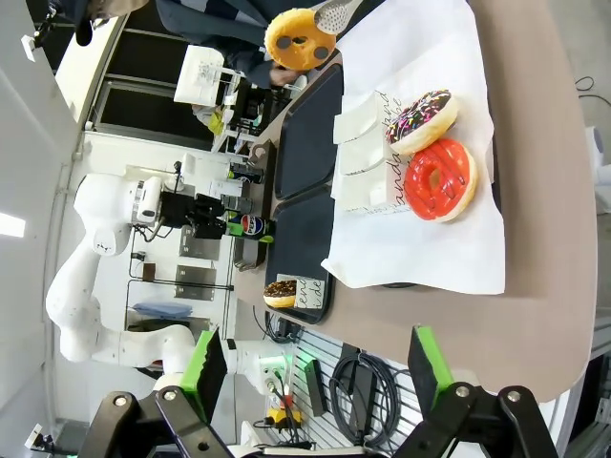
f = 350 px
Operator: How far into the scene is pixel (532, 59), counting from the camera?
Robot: Roughly 27.2 centimetres.
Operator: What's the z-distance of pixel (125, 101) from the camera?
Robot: Approximately 334.3 centimetres.
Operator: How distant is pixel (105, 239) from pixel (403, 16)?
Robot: About 67.6 centimetres apart.
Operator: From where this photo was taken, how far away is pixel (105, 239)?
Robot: Roughly 62.2 centimetres from the viewpoint.
